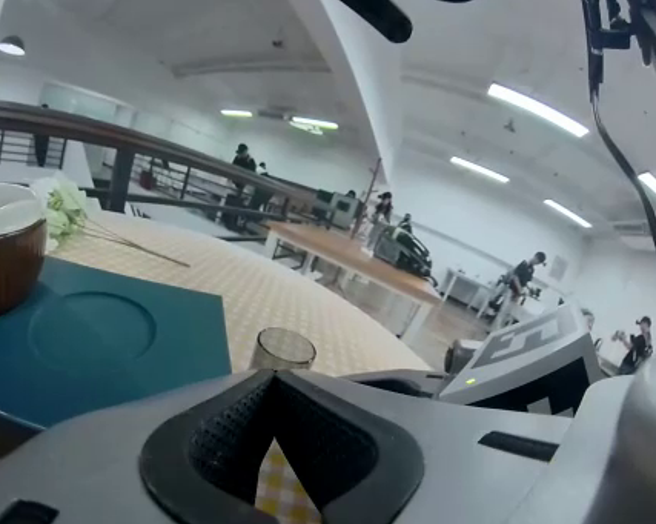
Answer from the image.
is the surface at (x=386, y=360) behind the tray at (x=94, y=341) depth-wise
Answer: Yes.
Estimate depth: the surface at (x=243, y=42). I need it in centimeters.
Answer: 264 centimetres.
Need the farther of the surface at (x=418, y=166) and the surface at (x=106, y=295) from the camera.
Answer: The surface at (x=418, y=166).
